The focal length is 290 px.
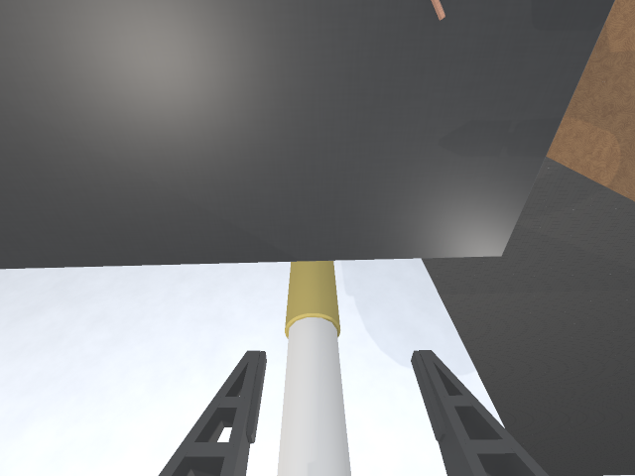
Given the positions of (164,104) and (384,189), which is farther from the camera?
(384,189)

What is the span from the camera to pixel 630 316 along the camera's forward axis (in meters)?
1.807

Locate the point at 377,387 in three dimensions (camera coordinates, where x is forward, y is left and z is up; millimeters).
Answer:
(477, -99, -247)

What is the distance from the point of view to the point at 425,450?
1.324 ft

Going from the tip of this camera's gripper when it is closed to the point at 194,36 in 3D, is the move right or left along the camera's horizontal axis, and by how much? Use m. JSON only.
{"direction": "left", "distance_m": 0.116}

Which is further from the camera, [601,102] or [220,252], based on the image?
[601,102]

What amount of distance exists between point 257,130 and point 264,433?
1.376 ft

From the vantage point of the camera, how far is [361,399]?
462 mm

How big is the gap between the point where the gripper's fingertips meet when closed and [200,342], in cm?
53.4

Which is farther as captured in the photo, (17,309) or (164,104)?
(17,309)

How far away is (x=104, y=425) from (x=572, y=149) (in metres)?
1.073

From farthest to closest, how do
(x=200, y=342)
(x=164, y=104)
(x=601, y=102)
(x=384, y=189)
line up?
(x=601, y=102)
(x=200, y=342)
(x=384, y=189)
(x=164, y=104)

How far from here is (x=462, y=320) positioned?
1801mm

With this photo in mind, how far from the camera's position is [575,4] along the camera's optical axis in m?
0.246

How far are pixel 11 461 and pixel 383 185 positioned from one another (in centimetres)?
63.0

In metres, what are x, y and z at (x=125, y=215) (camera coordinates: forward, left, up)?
(0.356, 0.237, 0.028)

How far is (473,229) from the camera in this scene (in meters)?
0.377

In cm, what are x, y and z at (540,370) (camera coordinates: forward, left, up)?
(214.3, -165.4, -98.4)

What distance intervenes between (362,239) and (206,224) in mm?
202

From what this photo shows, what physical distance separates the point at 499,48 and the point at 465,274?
150.8 cm

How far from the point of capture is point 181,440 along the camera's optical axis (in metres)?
0.419

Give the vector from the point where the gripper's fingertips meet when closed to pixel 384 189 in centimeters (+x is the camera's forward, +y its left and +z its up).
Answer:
(24.2, -7.2, 9.8)

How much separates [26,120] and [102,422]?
1.409 feet

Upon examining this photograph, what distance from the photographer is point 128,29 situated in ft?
0.822

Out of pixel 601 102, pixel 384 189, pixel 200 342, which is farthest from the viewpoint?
pixel 601 102

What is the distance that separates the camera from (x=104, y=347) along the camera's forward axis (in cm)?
54.9

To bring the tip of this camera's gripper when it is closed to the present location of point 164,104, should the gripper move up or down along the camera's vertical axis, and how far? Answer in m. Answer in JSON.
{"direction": "up", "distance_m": 0.173}
